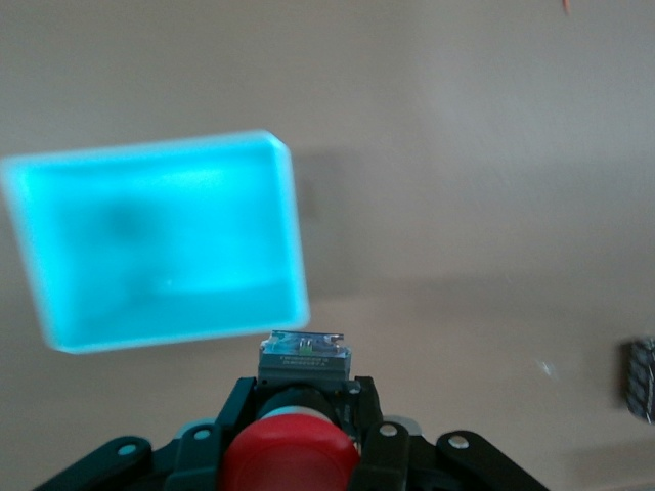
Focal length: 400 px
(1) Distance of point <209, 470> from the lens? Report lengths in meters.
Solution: 0.092 m.
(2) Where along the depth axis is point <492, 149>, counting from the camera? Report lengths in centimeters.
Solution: 29.1 cm.
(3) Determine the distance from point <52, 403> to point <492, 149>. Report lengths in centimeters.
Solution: 39.5 cm.
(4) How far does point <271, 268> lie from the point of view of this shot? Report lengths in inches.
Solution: 12.0 in.
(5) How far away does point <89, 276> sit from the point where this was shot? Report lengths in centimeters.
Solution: 25.8 cm.
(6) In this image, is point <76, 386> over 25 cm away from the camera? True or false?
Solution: True.
